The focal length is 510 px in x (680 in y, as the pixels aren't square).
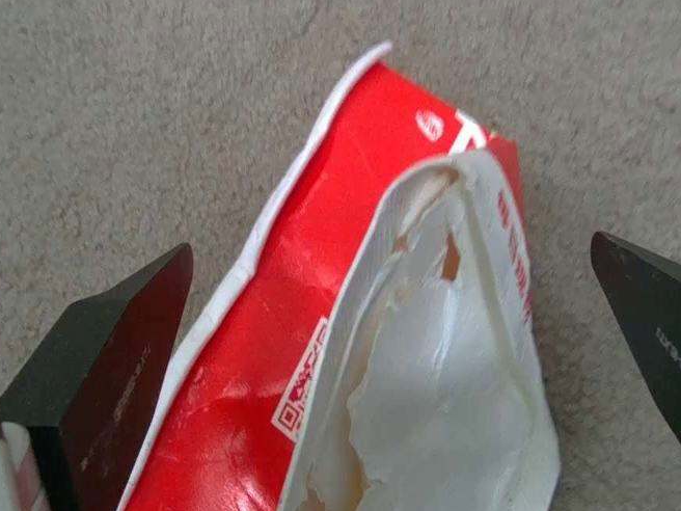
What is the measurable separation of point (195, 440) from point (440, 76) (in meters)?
0.123

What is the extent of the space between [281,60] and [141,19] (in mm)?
69

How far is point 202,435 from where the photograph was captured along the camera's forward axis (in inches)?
5.78

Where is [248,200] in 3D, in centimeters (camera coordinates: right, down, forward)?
(-3.2, -1.5, 18.0)

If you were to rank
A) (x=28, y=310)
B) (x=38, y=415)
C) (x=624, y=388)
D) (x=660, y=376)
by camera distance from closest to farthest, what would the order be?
(x=38, y=415) < (x=660, y=376) < (x=624, y=388) < (x=28, y=310)

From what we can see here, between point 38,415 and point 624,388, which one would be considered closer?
point 38,415

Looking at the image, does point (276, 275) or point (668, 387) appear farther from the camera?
point (276, 275)

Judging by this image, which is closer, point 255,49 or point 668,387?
point 668,387

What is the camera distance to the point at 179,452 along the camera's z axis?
0.146 m

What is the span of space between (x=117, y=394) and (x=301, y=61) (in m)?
0.126

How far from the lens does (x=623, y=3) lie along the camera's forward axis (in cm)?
17.8

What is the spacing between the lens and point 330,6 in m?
0.200

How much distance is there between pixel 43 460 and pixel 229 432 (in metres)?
0.070

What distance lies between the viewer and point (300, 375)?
0.486 ft

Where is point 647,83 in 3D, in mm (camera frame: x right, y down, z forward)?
(103, -43, 166)

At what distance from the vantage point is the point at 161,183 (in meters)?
0.189

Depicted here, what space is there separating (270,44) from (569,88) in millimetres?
112

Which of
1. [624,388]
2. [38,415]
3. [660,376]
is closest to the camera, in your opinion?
[38,415]

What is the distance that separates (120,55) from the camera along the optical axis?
0.696ft

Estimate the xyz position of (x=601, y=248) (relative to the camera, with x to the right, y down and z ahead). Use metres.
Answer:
(0.065, -0.001, 0.124)

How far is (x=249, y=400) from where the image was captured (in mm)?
148

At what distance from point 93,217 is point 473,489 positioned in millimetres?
151

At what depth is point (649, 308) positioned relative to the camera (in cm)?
10.5
